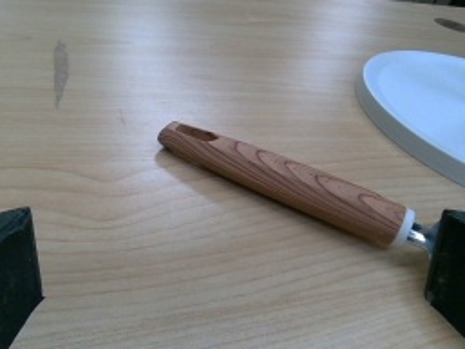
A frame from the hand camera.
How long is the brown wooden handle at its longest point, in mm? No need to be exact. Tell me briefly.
Somewhere around 119 mm.
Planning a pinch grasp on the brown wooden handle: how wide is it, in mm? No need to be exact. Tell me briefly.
Approximately 19 mm.
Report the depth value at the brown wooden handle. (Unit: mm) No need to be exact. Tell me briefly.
Maybe 172 mm.
